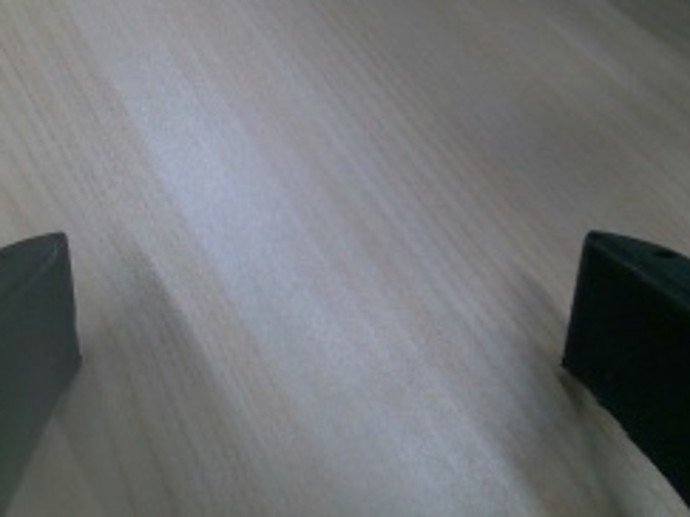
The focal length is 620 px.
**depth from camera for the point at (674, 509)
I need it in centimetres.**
9.8 cm

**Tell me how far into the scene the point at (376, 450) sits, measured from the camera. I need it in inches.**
3.8 in

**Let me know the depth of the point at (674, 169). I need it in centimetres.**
12.6 cm

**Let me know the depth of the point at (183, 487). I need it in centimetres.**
9.2 cm

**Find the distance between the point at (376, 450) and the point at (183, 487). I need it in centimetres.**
3.0 cm

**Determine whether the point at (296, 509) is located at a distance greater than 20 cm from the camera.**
no

